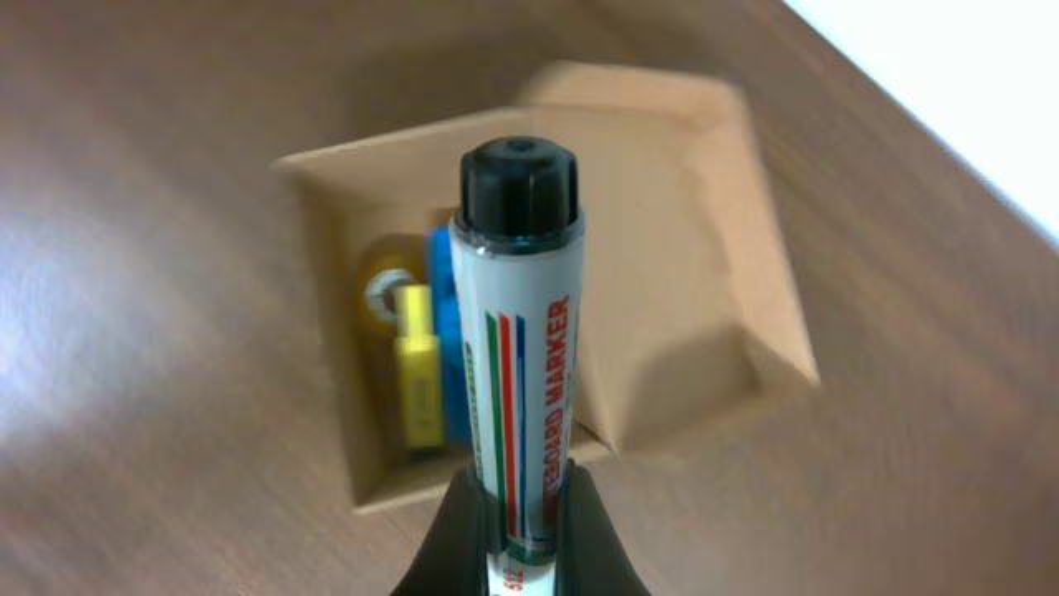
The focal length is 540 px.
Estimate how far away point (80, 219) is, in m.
0.38
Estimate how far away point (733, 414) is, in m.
0.34
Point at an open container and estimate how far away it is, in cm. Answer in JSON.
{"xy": [662, 298], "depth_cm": 32.4}
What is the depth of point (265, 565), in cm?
35.8
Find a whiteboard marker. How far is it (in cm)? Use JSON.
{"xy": [517, 282], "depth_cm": 6.3}
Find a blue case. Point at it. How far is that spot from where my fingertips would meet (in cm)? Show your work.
Where the fingertips would meet: pixel (523, 493), depth ≈ 9.5 cm
Blue case: pixel (442, 307), depth ≈ 35.9 cm
Forward = object depth - fingertip depth = 35.9 - 9.5 = 26.4 cm
Right of the fingertips ≈ -5.5 cm
Down from the fingertips ≈ -2.8 cm
Total distance = sqrt(forward^2 + right^2 + down^2) = sqrt(26.4^2 + (-5.5)^2 + (-2.8)^2) = 27.1 cm
